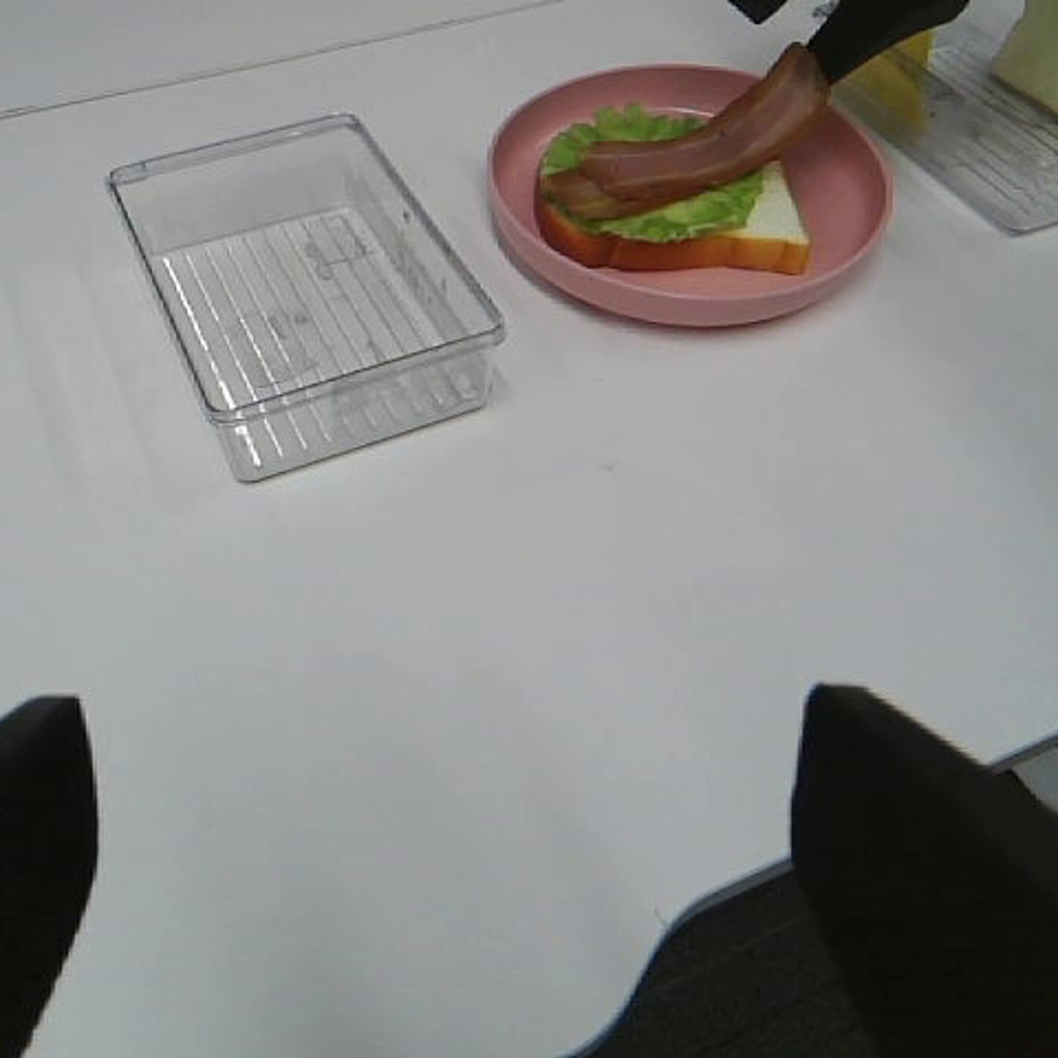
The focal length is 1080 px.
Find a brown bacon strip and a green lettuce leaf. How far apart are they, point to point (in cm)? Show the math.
Brown bacon strip: at (624, 177), depth ≈ 55.8 cm
Green lettuce leaf: at (717, 210), depth ≈ 55.5 cm
Offset in the image plane ≈ 5.0 cm
Depth offset = 55.8 − 55.5 = 0.3 cm
Distance = √(offset in the image plane² + depth offset²) = √(5.0² + 0.3²) = 5.0 cm
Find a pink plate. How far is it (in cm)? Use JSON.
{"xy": [838, 177], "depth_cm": 58.9}
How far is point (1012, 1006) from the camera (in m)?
0.081
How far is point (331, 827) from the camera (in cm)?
37.0
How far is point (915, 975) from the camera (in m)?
0.096
